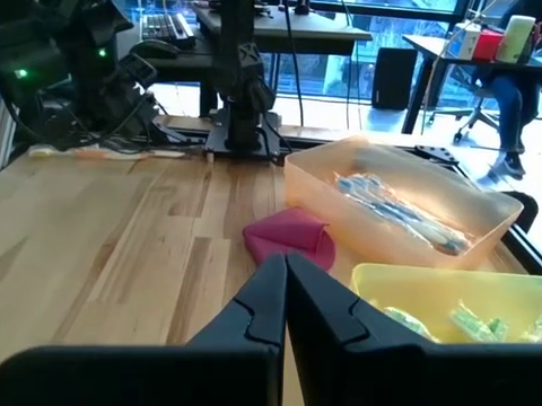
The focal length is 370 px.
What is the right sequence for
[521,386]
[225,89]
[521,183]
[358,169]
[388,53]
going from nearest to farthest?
[521,386] → [225,89] → [358,169] → [521,183] → [388,53]

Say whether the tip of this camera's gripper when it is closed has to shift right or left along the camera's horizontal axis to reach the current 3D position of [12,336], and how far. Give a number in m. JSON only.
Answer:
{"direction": "left", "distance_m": 0.229}

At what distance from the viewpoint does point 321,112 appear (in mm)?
3560

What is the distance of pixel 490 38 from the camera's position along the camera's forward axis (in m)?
2.160

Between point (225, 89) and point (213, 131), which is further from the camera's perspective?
point (213, 131)

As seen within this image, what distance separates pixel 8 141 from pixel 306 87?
3391 mm

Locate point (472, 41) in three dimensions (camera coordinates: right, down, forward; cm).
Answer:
(117.8, -95.1, 217.6)

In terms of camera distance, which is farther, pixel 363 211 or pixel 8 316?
pixel 363 211

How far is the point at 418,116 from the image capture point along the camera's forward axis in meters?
2.914

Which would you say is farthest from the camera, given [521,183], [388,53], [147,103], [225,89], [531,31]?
[388,53]

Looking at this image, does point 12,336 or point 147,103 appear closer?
point 12,336

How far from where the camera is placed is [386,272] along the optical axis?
1.087ft

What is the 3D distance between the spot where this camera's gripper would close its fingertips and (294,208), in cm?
37.4

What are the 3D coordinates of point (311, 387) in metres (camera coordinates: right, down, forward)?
(0.008, 0.039, 0.077)

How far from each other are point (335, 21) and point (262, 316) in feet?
4.575

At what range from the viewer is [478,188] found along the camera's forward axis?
512 mm

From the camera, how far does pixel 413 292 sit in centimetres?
33.9

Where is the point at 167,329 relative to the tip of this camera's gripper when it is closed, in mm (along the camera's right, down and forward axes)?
(-100, 97, 218)

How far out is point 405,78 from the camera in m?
3.541

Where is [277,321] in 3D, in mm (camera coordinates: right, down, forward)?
(1, 21, 64)

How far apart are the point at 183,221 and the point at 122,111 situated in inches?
6.42

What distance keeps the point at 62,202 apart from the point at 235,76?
304 millimetres

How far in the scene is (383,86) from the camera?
3.579 meters

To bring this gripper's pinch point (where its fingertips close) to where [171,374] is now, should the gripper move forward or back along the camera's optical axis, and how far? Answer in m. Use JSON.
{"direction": "back", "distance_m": 0.076}

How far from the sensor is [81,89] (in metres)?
0.436

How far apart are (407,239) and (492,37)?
232.3cm

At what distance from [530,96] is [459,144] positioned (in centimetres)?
64.1
